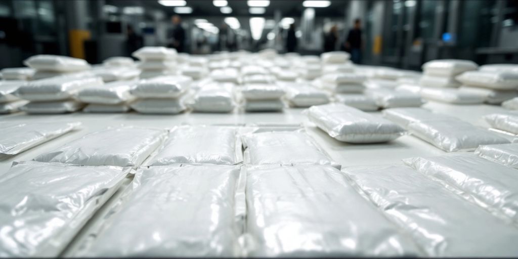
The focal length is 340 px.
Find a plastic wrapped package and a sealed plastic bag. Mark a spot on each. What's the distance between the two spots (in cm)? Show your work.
Plastic wrapped package: pixel (174, 215), depth ≈ 40.1 cm
Sealed plastic bag: pixel (109, 147), depth ≈ 59.9 cm
Gap in the image plane ≈ 17.7 cm
Depth gap = 59.9 − 40.1 = 19.8 cm
Straight-line distance = √(gap in the image plane² + depth gap²) = √(17.7² + 19.8²) = 26.6 cm
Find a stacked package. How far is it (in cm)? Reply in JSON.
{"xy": [56, 93], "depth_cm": 96.8}
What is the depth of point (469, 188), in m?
0.483
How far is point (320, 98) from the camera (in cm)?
111.5
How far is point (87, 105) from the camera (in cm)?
105.6
